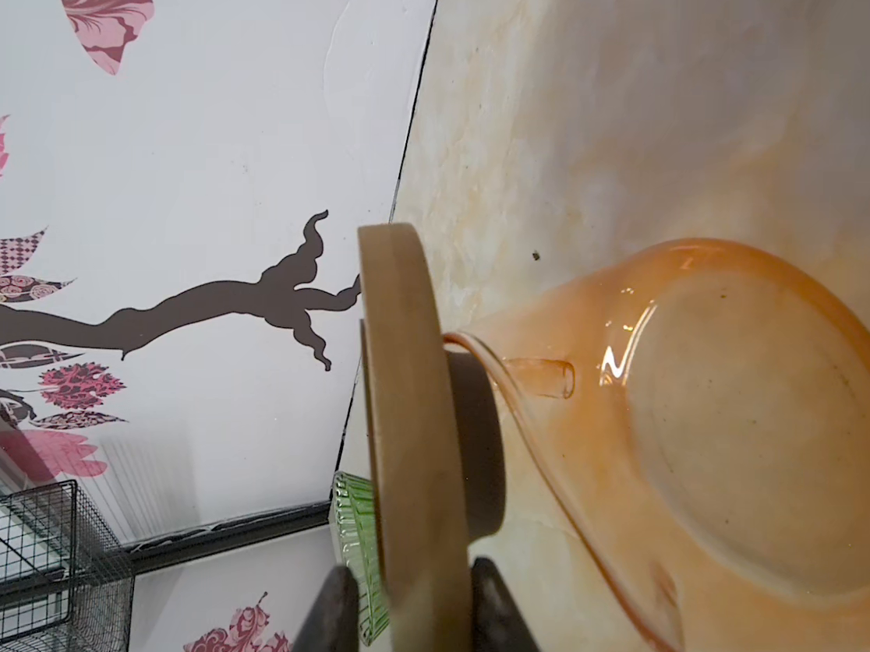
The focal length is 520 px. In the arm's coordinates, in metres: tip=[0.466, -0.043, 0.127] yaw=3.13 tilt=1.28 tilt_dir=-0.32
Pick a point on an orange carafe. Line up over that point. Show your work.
Orange carafe: at (719, 538)
Spot straight below the gripper: (832, 484)
Gap right in the picture ≈ -0.031 m
Gap up in the picture ≈ -0.033 m
Picture right, in the arm's axes = (cos(yaw), sin(yaw)) = (cos(3.13), sin(3.13)) = (-1.000, 0.012)
Picture up, in the arm's axes = (-sin(yaw), cos(yaw)) = (-0.012, -1.000)
Move = gap right * picture right + gap up * picture up = -0.031 * (-1.000, 0.012) + (-0.033) * (-0.012, -1.000) = (0.031, 0.033) m
Target = tip + move = (0.466, -0.043) + (0.031, 0.033) = (0.497, -0.010) m
Length of the move = sqrt(0.031^2 + 0.033^2) = 0.045 m
Lined up already (within 0.02 m)? 0.045 >= 0.02, so no
